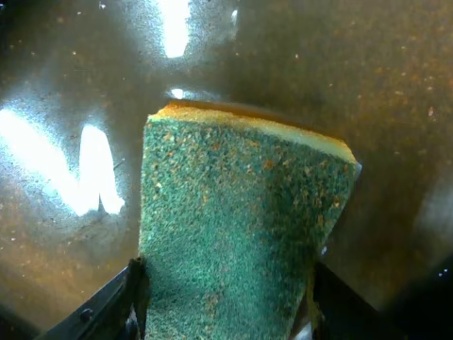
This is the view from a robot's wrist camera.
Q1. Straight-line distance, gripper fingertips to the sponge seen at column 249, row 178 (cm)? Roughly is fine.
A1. 3 cm

